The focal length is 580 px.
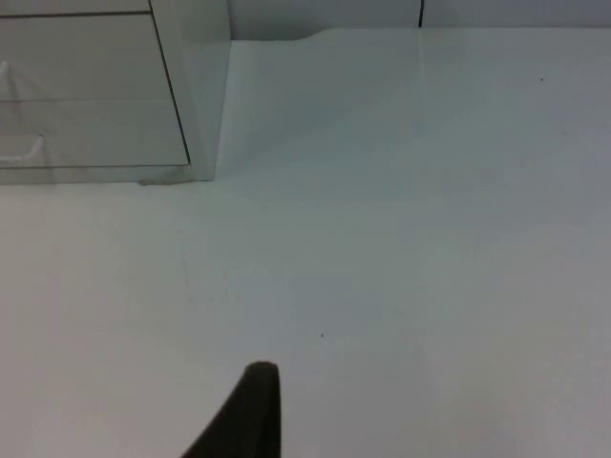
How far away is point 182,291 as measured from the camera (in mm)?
483

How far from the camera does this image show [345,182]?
558 mm

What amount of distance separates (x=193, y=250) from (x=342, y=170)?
0.17 metres

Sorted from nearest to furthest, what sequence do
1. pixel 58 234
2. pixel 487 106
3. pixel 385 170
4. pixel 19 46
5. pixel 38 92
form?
pixel 19 46
pixel 38 92
pixel 58 234
pixel 385 170
pixel 487 106

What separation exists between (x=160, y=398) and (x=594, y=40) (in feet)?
2.09

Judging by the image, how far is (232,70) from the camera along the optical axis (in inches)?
26.96

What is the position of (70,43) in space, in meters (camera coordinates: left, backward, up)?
(0.180, -0.451, 0.155)

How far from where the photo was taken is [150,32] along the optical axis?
0.44 meters

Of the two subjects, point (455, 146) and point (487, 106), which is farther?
point (487, 106)

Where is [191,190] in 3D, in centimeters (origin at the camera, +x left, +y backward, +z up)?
(10.9, -55.9, 5.3)

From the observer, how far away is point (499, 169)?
563 mm

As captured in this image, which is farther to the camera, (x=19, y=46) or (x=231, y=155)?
(x=231, y=155)

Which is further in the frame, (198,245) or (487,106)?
(487,106)

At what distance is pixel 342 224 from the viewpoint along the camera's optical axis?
1.719 feet

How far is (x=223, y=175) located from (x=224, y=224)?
0.07m

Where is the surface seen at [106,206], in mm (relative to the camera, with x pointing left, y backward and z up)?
(186, -548, 37)

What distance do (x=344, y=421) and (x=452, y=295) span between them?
0.459 ft

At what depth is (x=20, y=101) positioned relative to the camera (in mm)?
491

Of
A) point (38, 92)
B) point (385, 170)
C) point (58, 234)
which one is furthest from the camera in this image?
point (385, 170)

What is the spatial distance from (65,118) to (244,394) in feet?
1.55

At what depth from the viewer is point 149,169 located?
0.55m

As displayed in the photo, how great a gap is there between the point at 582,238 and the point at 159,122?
1.244 feet

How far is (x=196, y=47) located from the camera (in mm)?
507
